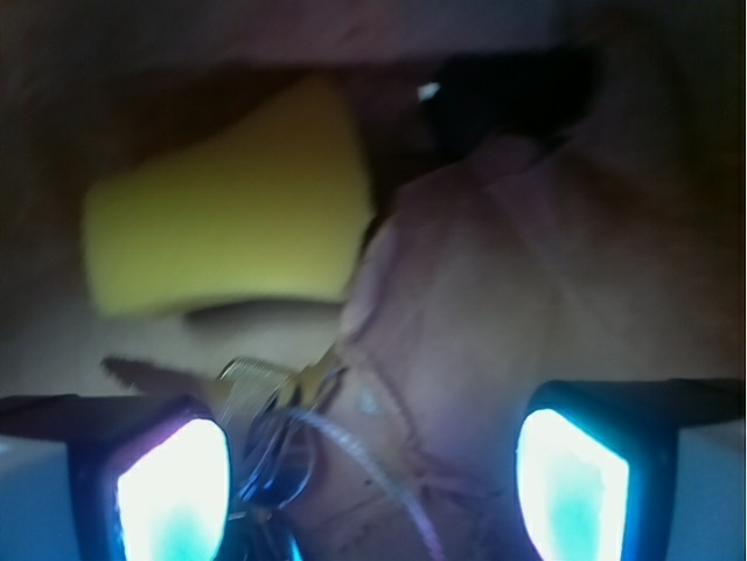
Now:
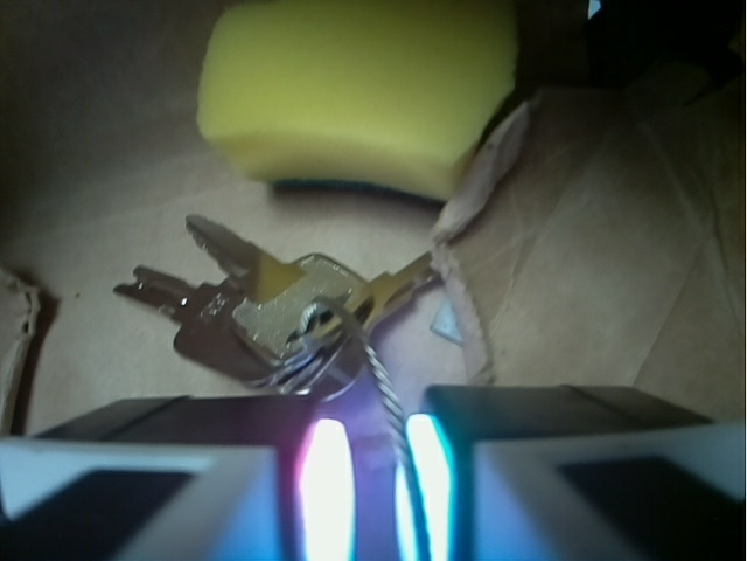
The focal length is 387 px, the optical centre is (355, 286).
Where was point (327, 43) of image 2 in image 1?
[201, 207]
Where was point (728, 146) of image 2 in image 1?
[565, 198]
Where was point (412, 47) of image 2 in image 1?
[279, 196]
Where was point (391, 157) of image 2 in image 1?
[285, 294]
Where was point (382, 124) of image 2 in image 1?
[269, 272]
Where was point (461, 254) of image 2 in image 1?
[366, 346]
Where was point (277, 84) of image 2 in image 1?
[164, 255]
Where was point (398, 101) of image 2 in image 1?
[279, 248]
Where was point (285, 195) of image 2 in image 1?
[195, 316]
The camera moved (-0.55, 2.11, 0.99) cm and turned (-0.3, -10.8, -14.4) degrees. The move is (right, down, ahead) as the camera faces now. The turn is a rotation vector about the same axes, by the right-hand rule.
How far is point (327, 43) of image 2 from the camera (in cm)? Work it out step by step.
Same point in image 1: (201, 207)
Lens distortion: small
Without the rotation = (201, 207) rotated by (0.3, 10.8, 14.4) degrees = (303, 184)
Parallax in y = 184 - 43 = 141 px
Pixels from centre = 184 - 286 = -102 px
Depth = (focal length × move down - pixels from centre × move ahead) / parallax = (387 × 2.11 - (-102) × 0.99) / 141 = (816.57 - (-100.98)) / 141 = 917.55 / 141 = 6.5 cm
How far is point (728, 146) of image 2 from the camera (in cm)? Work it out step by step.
Same point in image 1: (565, 198)
Lens distortion: too large to triangulate
Depth by eye ≈ 6.6 cm
